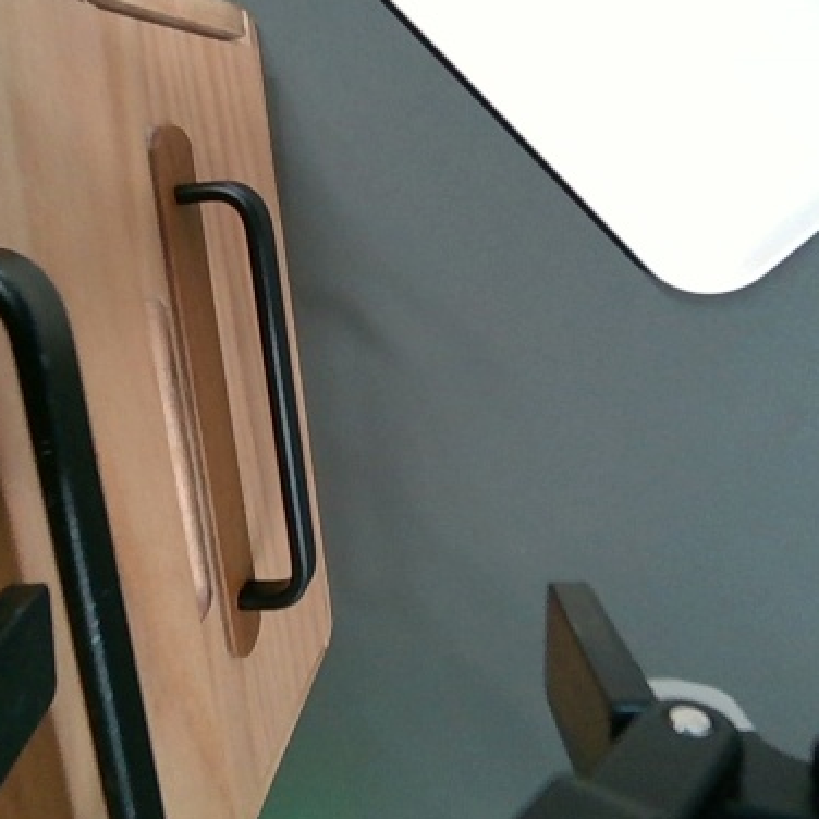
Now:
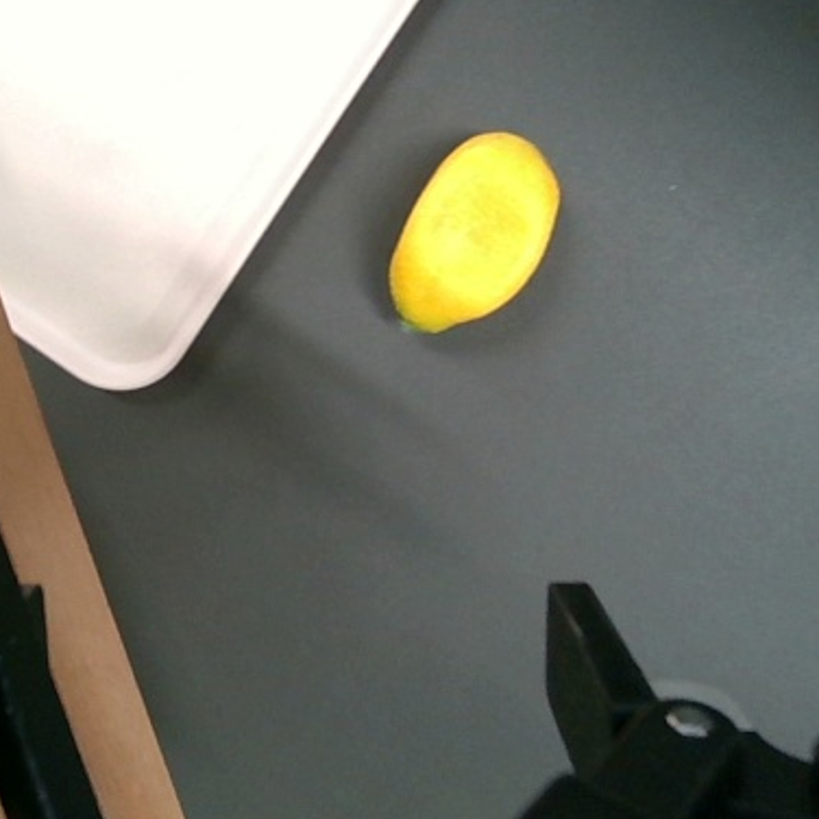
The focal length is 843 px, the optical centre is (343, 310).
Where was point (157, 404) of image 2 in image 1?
[707, 314]
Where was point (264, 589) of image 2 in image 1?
[757, 504]
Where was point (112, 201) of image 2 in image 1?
[726, 113]
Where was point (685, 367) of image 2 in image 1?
out of view
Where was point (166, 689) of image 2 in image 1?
[630, 571]
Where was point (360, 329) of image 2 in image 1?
out of view
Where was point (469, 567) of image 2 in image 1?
out of view
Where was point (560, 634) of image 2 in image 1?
on the gripper
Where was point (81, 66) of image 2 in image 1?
out of view
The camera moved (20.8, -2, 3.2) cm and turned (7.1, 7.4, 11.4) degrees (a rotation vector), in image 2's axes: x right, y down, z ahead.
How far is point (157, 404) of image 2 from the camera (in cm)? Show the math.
Same point in image 1: (707, 314)
Lens distortion: small
Corrected for the turn = (707, 314) rotated by (-7.1, -7.4, -11.4) degrees = (590, 357)
Shift in x = 590 − 157 = 433 px
Pixels from centre = 590 − 343 = 247 px
Depth = (focal length × move right − pixels from centre × move ahead) / shift = (843 × 20.8 − 247 × 3.2) / 433 = (17534.4 − 790.4) / 433 = 16744 / 433 = 38.7 cm
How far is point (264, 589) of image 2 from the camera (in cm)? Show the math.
Same point in image 1: (757, 504)
Lens distortion: small
Corrected for the turn = (757, 504) rotated by (-7.1, -7.4, -11.4) degrees = (679, 529)
Shift in x = 679 − 264 = 415 px
Pixels from centre = 679 − 343 = 336 px
Depth = (focal length × move right − pixels from centre × move ahead) / shift = (843 × 20.8 − 336 × 3.2) / 415 = (17534.4 − 1075.2) / 415 = 16459.2 / 415 = 39.7 cm
